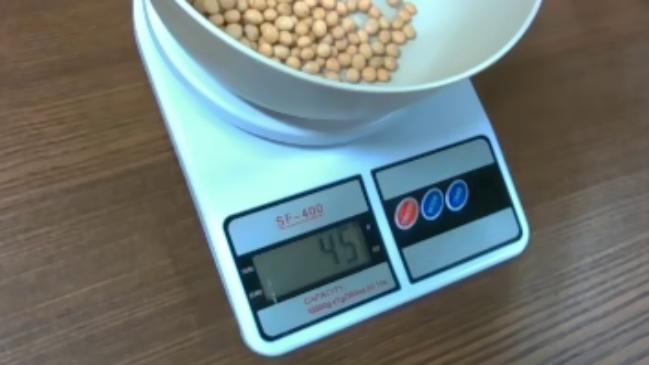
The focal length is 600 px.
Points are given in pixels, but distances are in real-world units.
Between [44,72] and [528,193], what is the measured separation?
0.813 ft

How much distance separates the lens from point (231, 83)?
0.222 metres

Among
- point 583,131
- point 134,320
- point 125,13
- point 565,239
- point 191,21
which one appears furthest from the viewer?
point 583,131

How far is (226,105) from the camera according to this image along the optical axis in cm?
24.7

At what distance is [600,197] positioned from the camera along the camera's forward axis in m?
0.331

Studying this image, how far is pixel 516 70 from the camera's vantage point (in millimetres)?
343

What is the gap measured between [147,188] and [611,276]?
24.2 cm

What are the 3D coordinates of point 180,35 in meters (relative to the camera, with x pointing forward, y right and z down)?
(0.209, -0.050, -0.051)

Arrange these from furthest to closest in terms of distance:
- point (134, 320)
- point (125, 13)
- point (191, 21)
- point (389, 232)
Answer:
point (125, 13), point (389, 232), point (134, 320), point (191, 21)

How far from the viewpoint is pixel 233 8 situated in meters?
0.248

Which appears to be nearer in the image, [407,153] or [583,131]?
[407,153]

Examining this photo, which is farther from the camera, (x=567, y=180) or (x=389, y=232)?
(x=567, y=180)

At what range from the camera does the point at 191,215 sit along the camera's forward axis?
26.8 cm

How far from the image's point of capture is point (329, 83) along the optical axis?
7.35 inches

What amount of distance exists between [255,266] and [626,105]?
0.816 ft

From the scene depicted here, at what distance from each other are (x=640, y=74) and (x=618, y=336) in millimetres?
164

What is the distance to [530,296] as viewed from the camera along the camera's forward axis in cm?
29.9

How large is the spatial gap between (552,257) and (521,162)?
0.054 metres

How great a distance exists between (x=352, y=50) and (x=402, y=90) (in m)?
0.077

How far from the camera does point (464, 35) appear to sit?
0.253 meters

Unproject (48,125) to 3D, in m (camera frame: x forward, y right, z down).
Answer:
(0.264, -0.123, -0.025)

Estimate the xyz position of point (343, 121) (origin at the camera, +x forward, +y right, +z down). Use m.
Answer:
(0.246, 0.008, -0.025)
